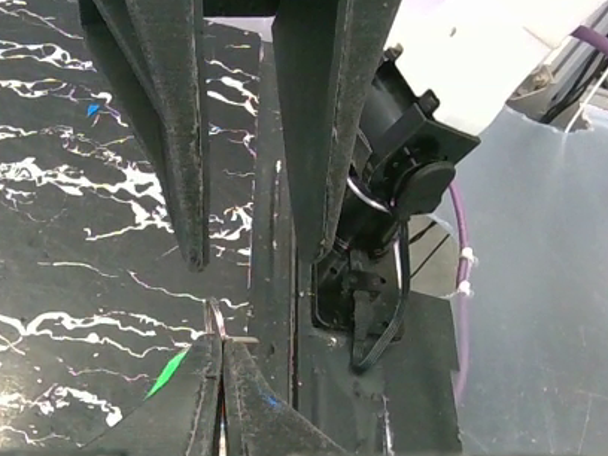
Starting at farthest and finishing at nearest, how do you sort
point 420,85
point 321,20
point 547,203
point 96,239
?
point 547,203 → point 96,239 → point 420,85 → point 321,20

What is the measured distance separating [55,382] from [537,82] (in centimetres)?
62.2

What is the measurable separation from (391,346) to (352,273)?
0.204ft

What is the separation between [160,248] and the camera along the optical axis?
1.384 ft

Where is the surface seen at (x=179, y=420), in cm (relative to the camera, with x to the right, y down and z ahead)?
(-1.9, 3.0, 8.6)

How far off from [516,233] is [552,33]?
0.259 m

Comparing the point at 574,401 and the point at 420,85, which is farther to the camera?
the point at 574,401

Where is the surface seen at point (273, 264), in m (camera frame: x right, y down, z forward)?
(-0.024, 0.029, 0.453)

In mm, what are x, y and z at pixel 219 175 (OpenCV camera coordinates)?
(-71, -44, 489)

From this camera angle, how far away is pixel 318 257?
0.510 feet

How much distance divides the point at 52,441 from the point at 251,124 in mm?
331

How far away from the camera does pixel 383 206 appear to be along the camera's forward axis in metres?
0.424

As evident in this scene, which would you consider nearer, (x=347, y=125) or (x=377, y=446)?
(x=347, y=125)

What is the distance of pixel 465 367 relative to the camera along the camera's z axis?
450 millimetres

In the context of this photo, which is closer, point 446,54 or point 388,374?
point 446,54

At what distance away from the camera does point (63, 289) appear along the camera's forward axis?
37.3cm

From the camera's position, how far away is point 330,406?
0.392 m

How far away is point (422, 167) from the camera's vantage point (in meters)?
0.384

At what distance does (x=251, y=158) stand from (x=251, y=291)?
0.137 meters

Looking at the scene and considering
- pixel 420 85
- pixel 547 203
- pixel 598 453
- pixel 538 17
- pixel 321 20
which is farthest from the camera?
pixel 547 203

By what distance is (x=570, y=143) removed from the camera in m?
0.703

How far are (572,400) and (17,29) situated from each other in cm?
56.6

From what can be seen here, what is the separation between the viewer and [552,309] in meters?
0.523
